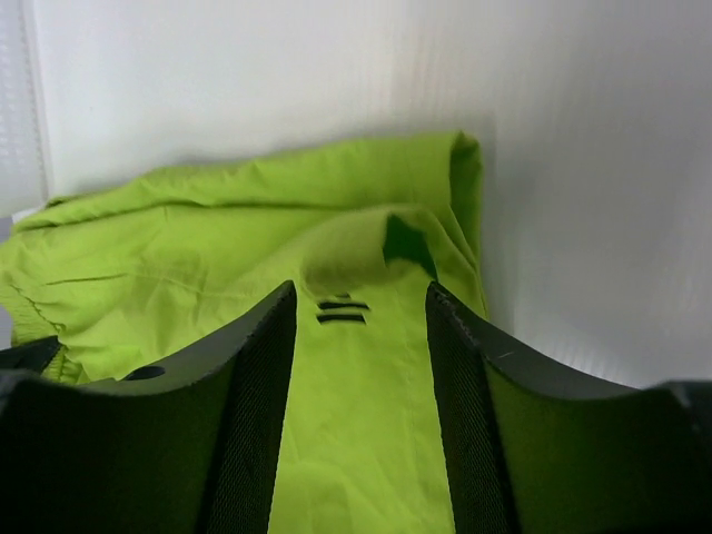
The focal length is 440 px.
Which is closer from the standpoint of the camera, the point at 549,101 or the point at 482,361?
the point at 482,361

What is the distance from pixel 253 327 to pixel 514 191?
0.110 metres

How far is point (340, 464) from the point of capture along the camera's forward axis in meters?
0.214

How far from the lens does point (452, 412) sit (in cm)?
10.3

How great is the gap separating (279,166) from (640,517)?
20.0 centimetres

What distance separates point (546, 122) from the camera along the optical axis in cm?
14.8

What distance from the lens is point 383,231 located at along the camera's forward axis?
0.548 ft

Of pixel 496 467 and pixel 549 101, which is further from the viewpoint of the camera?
pixel 549 101

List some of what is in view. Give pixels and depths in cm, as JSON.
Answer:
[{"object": "green fabric", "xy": [201, 246], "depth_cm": 25.6}, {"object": "small dark logo", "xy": [342, 310], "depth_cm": 19.3}]

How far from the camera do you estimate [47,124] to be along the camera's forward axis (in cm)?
42.6

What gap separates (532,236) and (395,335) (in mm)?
71

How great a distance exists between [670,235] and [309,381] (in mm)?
163

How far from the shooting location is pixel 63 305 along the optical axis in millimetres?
359

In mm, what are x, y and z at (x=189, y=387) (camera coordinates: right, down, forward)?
(-27, 19, 62)

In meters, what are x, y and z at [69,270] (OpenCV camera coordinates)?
(-0.234, 0.006, 0.327)

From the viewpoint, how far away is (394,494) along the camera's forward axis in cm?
19.5

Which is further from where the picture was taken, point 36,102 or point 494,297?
point 36,102

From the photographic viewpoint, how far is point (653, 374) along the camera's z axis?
137mm
